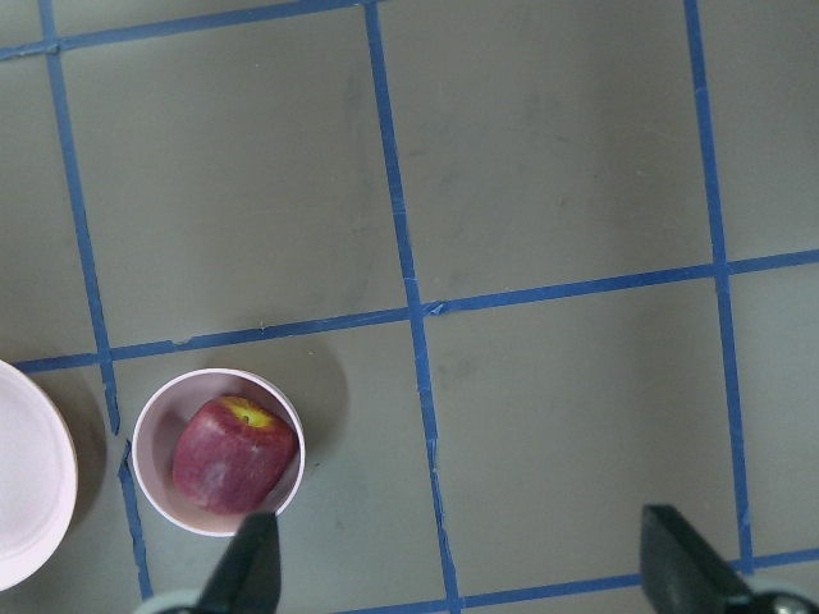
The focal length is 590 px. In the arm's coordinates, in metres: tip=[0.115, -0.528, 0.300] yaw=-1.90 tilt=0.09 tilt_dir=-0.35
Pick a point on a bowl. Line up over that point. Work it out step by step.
Bowl: pixel (169, 409)
Where the gripper would land: (431, 377)
Gap right in the image: about -0.190 m
Gap up in the image: about -0.015 m
Image right, in the arm's axes = (cos(yaw), sin(yaw)) = (cos(-1.90), sin(-1.90)) = (-0.323, -0.946)
Image up, in the arm's axes = (-sin(yaw), cos(yaw)) = (0.946, -0.323)
Move = gap right * image right + gap up * image up = -0.190 * (-0.323, -0.946) + (-0.015) * (0.946, -0.323) = (0.047, 0.185) m
New position = tip + move = (0.115, -0.528) + (0.047, 0.185) = (0.162, -0.343) m
Distance to move = sqrt(0.047^2 + 0.185^2) = 0.191 m
Lined up to begin with (within 0.02 m)? 0.191 >= 0.02, so no
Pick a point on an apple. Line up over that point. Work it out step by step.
Apple: pixel (234, 450)
Where the gripper would land: (431, 377)
Gap right in the image: about -0.136 m
Gap up in the image: about -0.039 m
Image right, in the arm's axes = (cos(yaw), sin(yaw)) = (cos(-1.90), sin(-1.90)) = (-0.323, -0.946)
Image up, in the arm's axes = (-sin(yaw), cos(yaw)) = (0.946, -0.323)
Move = gap right * image right + gap up * image up = -0.136 * (-0.323, -0.946) + (-0.039) * (0.946, -0.323) = (0.007, 0.141) m
New position = tip + move = (0.115, -0.528) + (0.007, 0.141) = (0.122, -0.387) m
Distance to move = sqrt(0.007^2 + 0.141^2) = 0.141 m
Lined up to begin with (within 0.02 m)? 0.141 >= 0.02, so no
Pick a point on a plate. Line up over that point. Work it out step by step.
Plate: pixel (39, 459)
Where the gripper would land: (431, 377)
Gap right in the image: about -0.307 m
Gap up in the image: about -0.057 m
Image right, in the arm's axes = (cos(yaw), sin(yaw)) = (cos(-1.90), sin(-1.90)) = (-0.323, -0.946)
Image up, in the arm's axes = (-sin(yaw), cos(yaw)) = (0.946, -0.323)
Move = gap right * image right + gap up * image up = -0.307 * (-0.323, -0.946) + (-0.057) * (0.946, -0.323) = (0.045, 0.309) m
New position = tip + move = (0.115, -0.528) + (0.045, 0.309) = (0.160, -0.219) m
Distance to move = sqrt(0.045^2 + 0.309^2) = 0.312 m
Lined up to begin with (within 0.02 m)? 0.312 >= 0.02, so no
